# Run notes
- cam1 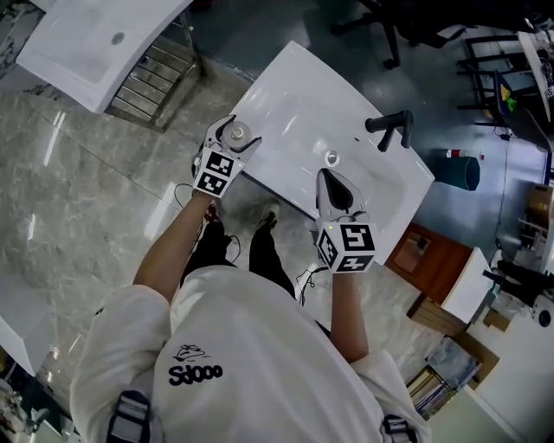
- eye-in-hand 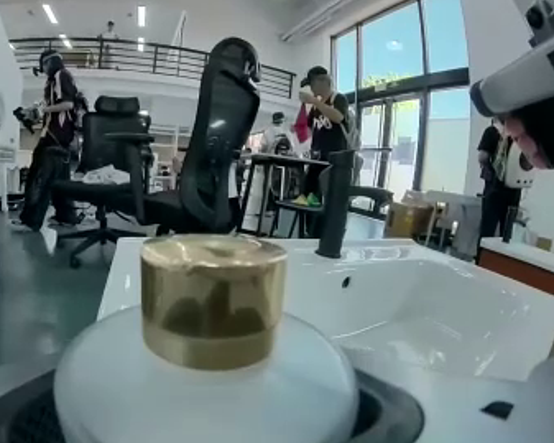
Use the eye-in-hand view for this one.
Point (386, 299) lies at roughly 0.48 m from the camera.
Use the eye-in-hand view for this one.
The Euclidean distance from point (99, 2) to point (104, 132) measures 5.52 m.
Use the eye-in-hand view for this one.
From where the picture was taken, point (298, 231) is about 2.38 m away.
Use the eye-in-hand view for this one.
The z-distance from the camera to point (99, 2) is 3.55 m.
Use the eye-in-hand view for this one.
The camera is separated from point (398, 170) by 4.78 m.
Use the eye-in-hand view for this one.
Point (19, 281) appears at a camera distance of 0.74 m.
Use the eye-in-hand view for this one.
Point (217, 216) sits 0.99 m from the camera.
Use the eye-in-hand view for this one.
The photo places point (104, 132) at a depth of 1.42 m.
